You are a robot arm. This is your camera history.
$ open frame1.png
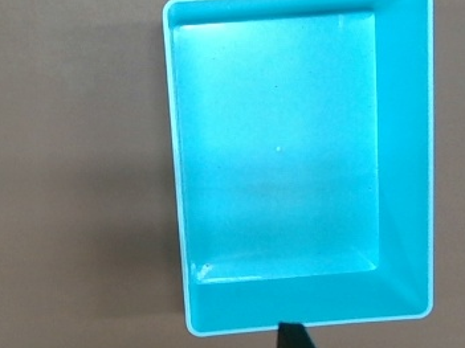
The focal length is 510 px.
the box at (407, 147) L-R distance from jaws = 25 cm to the right.
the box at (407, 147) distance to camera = 51 cm.
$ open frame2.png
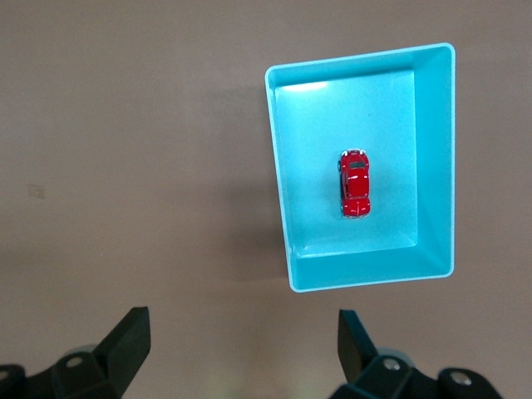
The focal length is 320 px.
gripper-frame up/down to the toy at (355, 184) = 5 cm up.
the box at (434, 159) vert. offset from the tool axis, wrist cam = 8 cm up.
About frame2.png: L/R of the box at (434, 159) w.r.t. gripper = Right.
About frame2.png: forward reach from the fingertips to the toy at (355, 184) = 35 cm.
